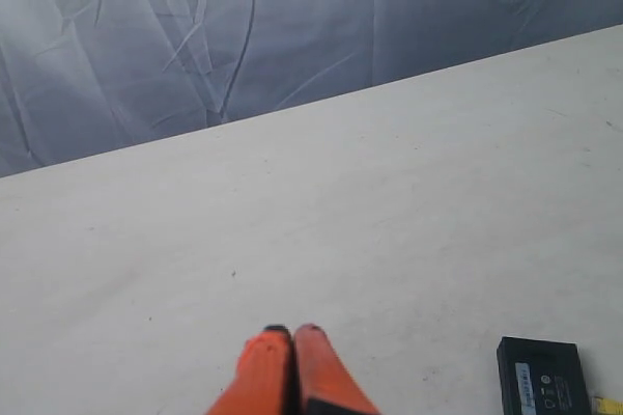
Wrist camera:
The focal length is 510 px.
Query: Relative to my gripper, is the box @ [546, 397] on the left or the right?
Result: Easy: right.
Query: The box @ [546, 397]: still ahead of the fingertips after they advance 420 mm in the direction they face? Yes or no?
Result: no
